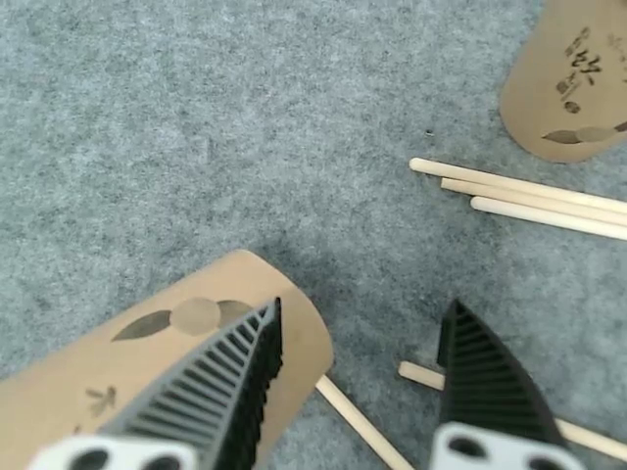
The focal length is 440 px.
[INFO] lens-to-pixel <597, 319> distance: 15.8 centimeters
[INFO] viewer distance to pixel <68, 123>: 17.3 centimeters
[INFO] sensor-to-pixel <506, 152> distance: 17.1 centimeters
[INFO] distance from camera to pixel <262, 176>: 16.9 centimeters
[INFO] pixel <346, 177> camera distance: 16.8 centimeters
